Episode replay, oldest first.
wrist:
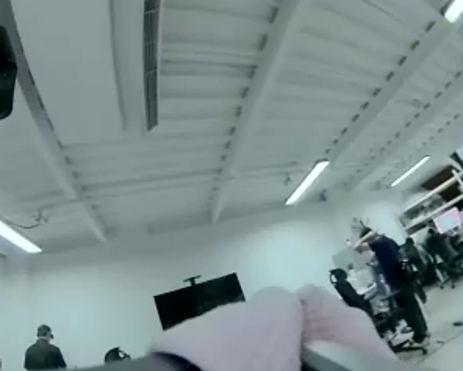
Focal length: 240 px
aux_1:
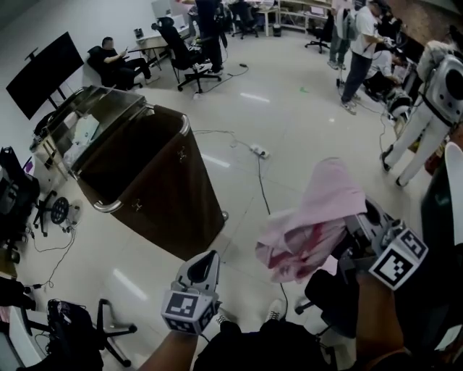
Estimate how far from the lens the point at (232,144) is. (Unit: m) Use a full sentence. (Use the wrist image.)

The estimated depth of the point at (232,144) from the camera is 2.7 m.

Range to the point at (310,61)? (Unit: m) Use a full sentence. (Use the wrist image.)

The point at (310,61) is at a depth of 2.0 m.

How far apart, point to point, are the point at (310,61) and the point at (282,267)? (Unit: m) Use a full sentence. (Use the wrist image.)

A string stretched from the point at (310,61) to the point at (282,267) would measure 3.3 m.

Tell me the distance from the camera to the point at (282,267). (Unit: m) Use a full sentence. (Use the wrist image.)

Looking through the camera, the point at (282,267) is about 3.9 m away.

